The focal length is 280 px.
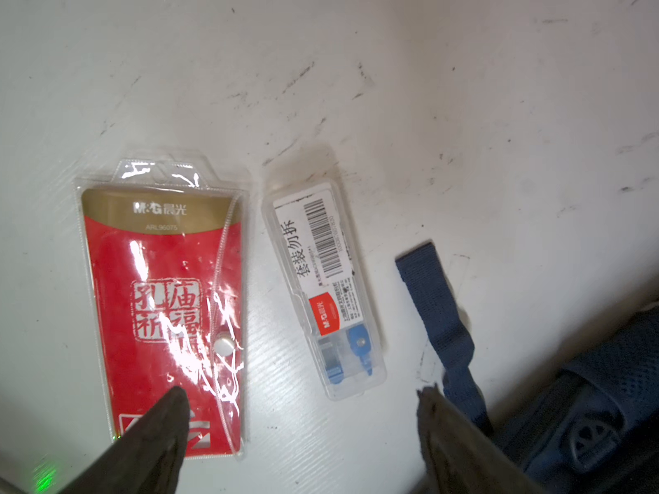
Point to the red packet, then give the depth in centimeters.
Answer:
(162, 307), 14.6 centimeters

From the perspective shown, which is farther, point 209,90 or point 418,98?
point 418,98

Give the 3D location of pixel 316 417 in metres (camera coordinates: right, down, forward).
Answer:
(-0.010, 0.113, 0.196)

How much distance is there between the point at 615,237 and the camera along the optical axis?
0.675 ft

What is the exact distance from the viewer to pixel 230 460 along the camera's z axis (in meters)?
0.191

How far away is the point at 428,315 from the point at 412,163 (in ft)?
0.289

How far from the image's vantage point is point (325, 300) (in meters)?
0.155

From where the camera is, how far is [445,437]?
0.078 metres

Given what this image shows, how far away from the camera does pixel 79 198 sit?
131 mm

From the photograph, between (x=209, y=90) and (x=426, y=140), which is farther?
(x=426, y=140)

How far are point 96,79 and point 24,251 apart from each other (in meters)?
0.093

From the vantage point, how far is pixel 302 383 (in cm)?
18.6

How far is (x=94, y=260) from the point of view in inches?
5.29

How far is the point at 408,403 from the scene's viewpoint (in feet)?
0.686

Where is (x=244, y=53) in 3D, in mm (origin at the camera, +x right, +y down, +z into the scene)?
(-42, -89, 131)

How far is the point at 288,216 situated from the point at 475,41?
0.434 feet

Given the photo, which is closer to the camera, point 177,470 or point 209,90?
point 177,470

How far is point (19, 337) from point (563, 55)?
1.121ft
